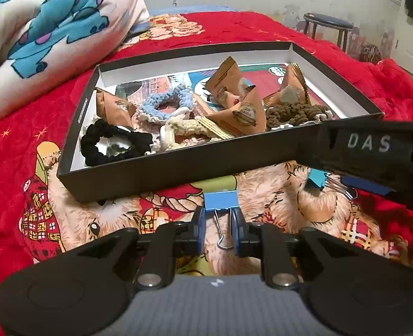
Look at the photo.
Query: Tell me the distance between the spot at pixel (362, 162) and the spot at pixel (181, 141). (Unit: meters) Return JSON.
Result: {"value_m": 0.159}
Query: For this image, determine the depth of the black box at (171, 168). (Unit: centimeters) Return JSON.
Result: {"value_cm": 17.5}
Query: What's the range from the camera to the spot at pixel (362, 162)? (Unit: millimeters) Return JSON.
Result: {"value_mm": 78}
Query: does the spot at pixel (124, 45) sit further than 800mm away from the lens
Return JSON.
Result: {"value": false}
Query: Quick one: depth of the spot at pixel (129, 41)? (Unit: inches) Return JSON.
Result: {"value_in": 19.1}
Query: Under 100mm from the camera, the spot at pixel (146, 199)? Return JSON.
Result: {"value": false}
